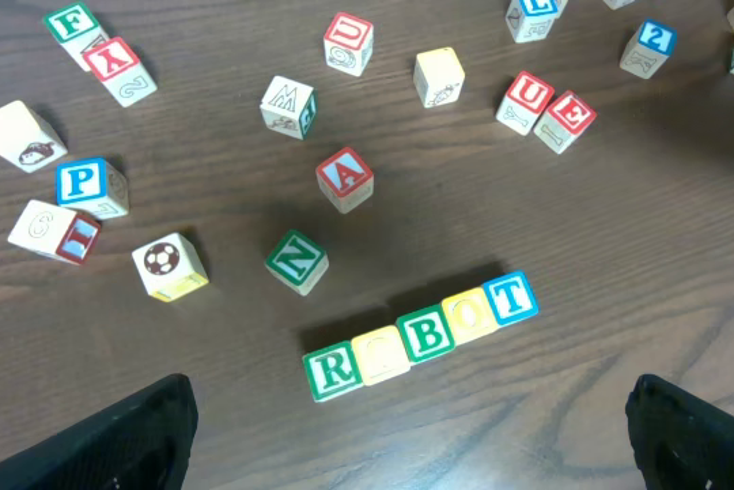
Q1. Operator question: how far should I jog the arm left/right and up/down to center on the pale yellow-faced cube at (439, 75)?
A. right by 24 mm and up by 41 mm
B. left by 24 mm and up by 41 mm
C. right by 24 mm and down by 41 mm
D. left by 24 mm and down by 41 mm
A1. A

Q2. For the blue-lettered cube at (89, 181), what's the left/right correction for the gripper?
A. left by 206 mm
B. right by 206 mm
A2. A

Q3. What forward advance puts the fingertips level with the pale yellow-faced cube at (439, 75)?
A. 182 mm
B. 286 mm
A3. B

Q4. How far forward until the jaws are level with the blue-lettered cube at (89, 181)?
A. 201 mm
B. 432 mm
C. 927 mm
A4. A

